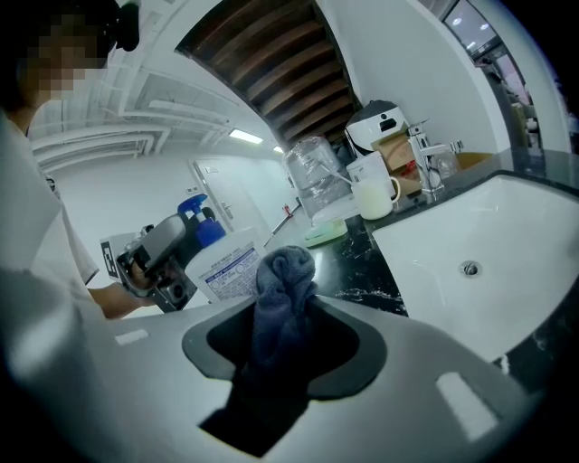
Q1. camera to the bottle at column 223, row 262 distance pls
Give it in centimeters. Leave out the unit.
A1. 11

Q2. What's the depth to pixel column 334, row 105 (centimeters)? Leave out the unit.
A2. 151

Q3. Of pixel column 327, row 134 and pixel column 273, row 158, which sits deeper in the scene?
A3. pixel column 273, row 158

Q4. What is the depth value of pixel column 256, row 137 (centimeters)? Leave out the unit.
A4. 280

Q5. Tell me: pixel column 334, row 126 or pixel column 319, row 183, which is nearer the camera?
A5. pixel column 319, row 183

Q6. What's the camera's distance to pixel column 211, row 173 (centimeters)? Leave out the unit.
A6. 214

Q7. Give the 3D distance separating the bottle at column 223, row 262 and pixel column 327, row 134. Give it in centimeters. Leave out the unit.
A7. 262

